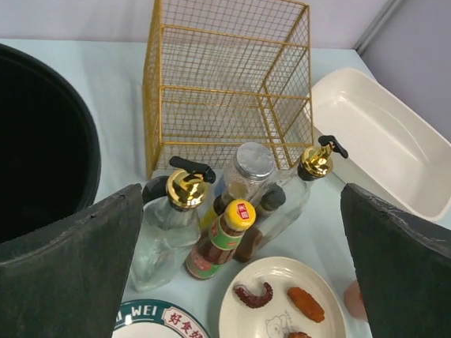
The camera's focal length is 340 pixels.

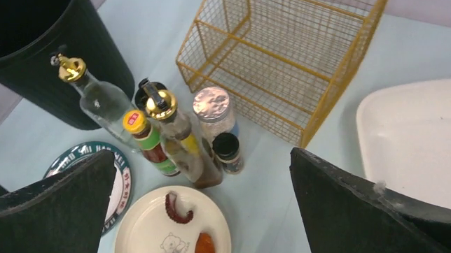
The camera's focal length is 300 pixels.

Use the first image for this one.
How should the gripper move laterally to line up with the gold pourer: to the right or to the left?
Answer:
right
